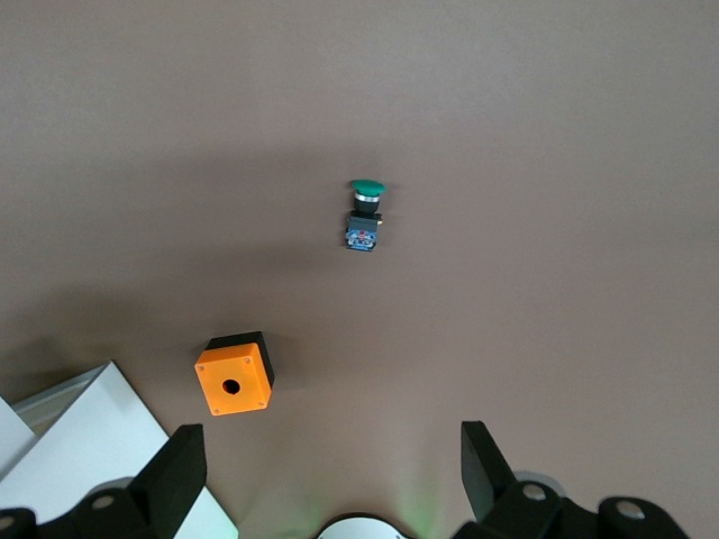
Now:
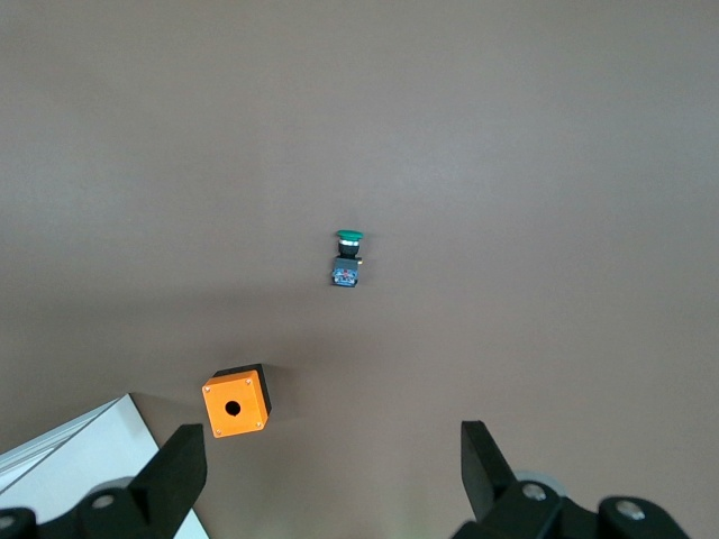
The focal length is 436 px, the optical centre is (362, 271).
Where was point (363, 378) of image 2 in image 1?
[378, 349]
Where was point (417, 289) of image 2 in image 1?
[447, 252]
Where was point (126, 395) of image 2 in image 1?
[110, 363]
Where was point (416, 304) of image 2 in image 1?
[444, 270]
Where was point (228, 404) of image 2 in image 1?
[226, 383]
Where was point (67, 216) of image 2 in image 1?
[8, 154]
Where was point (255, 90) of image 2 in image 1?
out of view
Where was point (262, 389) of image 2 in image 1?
[264, 362]
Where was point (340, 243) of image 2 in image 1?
[357, 197]
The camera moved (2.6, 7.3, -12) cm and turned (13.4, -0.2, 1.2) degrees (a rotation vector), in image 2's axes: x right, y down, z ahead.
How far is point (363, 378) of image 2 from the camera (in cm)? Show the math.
In image 1: (378, 349)
Lens distortion: small
With the camera's turn undone = (378, 349) rotated by (-13.4, 0.2, -1.2) degrees = (384, 461)
Shift in y = 461 − 378 = 83 px
Pixels from centre = 461 − 271 = 190 px
Depth = (focal length × move down − pixels from centre × move ahead) / shift = (436 × 7.3 − 190 × (-12)) / 83 = (3182.8 − (-2280)) / 83 = 5462.8 / 83 = 65.8 cm
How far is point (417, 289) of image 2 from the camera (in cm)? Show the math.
In image 1: (447, 252)
Lens distortion: small
With the camera's turn undone = (447, 252) rotated by (-13.4, 0.2, -1.2) degrees = (451, 353)
Shift in y = 353 − 289 = 64 px
Pixels from centre = 353 − 271 = 82 px
Depth = (focal length × move down − pixels from centre × move ahead) / shift = (436 × 7.3 − 82 × (-12)) / 64 = (3182.8 − (-984)) / 64 = 4166.8 / 64 = 65.1 cm
